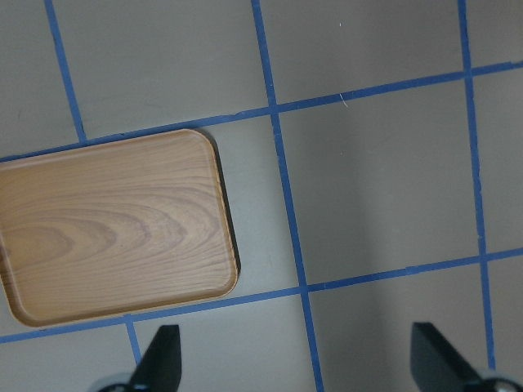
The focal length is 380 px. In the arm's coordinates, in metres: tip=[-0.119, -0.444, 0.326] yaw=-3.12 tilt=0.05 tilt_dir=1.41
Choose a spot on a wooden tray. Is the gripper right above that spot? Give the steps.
Wooden tray: at (115, 228)
Spot straight below the gripper: (275, 201)
Gap right in the image ≈ -0.209 m
Gap up in the image ≈ -0.034 m
Image right, in the arm's axes = (cos(yaw), sin(yaw)) = (cos(-3.12), sin(-3.12)) = (-1.000, -0.022)
Image up, in the arm's axes = (-sin(yaw), cos(yaw)) = (0.022, -1.000)
Move = gap right * image right + gap up * image up = -0.209 * (-1.000, -0.022) + (-0.034) * (0.022, -1.000) = (0.208, 0.039) m
Target = tip + move = (-0.119, -0.444) + (0.208, 0.039) = (0.089, -0.405) m
Length of the move = sqrt(0.208^2 + 0.039^2) = 0.212 m
Lined up (within 0.02 m)? 0.212 >= 0.02, so no
